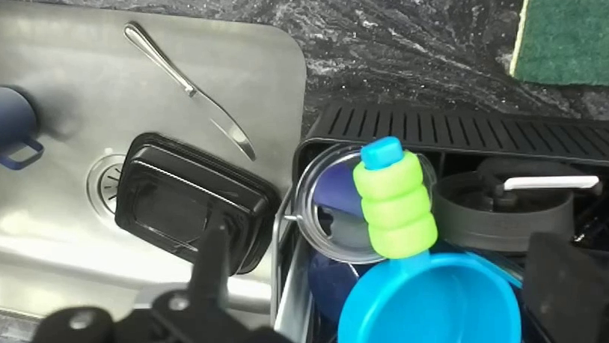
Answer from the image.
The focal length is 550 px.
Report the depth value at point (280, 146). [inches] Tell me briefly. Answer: The camera is separated from point (280, 146) by 27.0 inches.
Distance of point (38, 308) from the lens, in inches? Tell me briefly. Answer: The depth of point (38, 308) is 27.6 inches.
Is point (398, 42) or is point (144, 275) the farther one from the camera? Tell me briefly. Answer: Between point (398, 42) and point (144, 275), the greater distance from the camera belongs to point (144, 275).
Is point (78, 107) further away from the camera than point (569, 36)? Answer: yep
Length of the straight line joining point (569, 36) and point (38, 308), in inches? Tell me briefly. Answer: Point (569, 36) and point (38, 308) sit about 26.7 inches from each other.
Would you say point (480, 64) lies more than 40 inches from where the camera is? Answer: nope
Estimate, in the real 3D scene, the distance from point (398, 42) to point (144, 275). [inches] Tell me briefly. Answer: The 3D distance between point (398, 42) and point (144, 275) comes to 19.9 inches.
